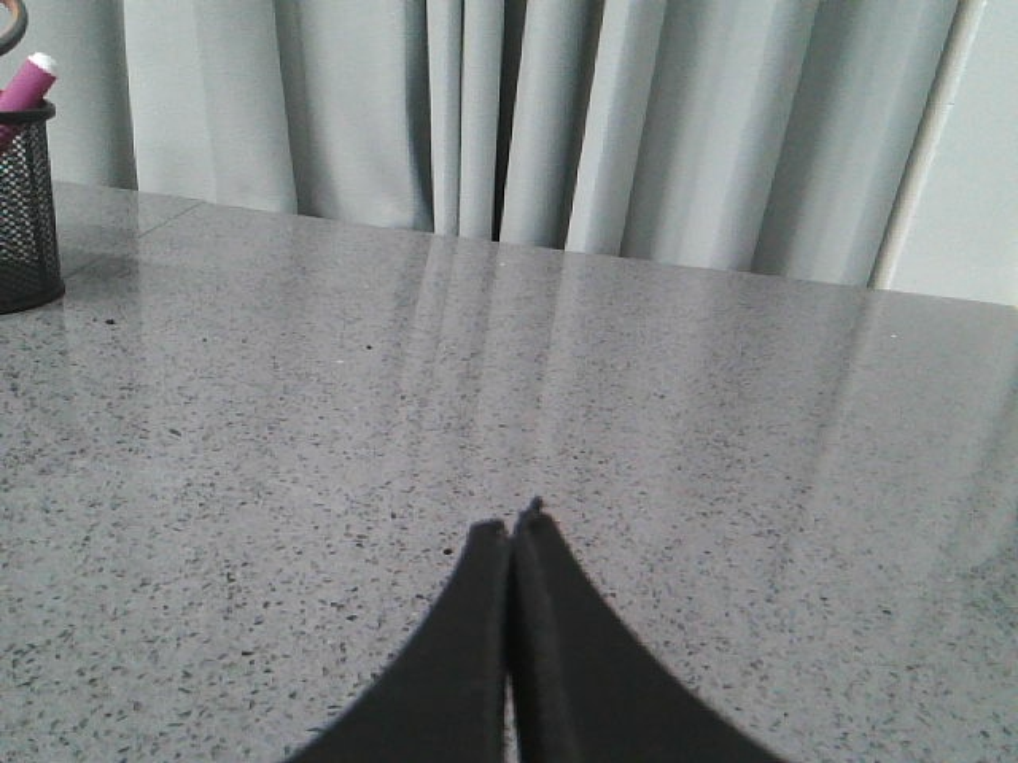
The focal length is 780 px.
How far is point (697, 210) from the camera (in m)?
0.670
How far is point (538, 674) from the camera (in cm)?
7.5
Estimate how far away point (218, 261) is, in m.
0.513
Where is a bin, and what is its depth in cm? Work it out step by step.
Position in the image: (27, 207)
Edges: (31, 110), (31, 307)
Size in pixels = 307 - 110 = 197 px
Real size: about 9.8 cm
Distance from the camera = focal length * real size / size in pixels = 780 * 9.8 / 197 = 38.8 cm
